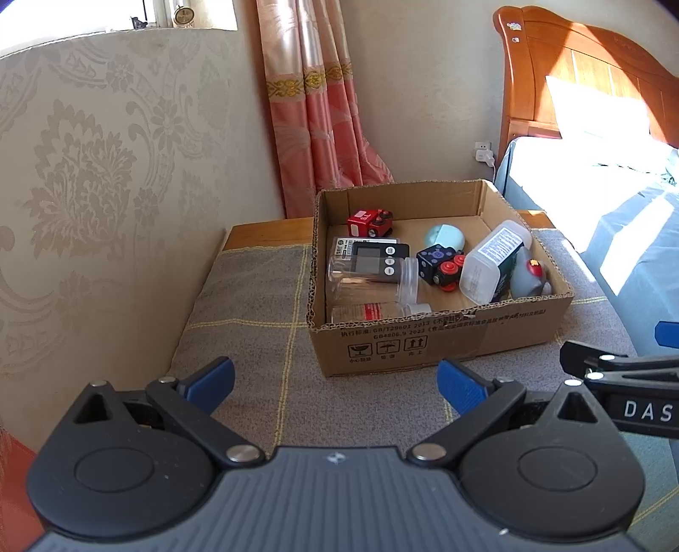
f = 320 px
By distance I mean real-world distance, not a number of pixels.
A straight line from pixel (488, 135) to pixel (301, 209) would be 104.9 centimetres long.
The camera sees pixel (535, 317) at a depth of 25.3 centimetres.
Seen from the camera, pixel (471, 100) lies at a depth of 119.1 centimetres.
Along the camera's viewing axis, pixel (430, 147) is 136.4 centimetres out.
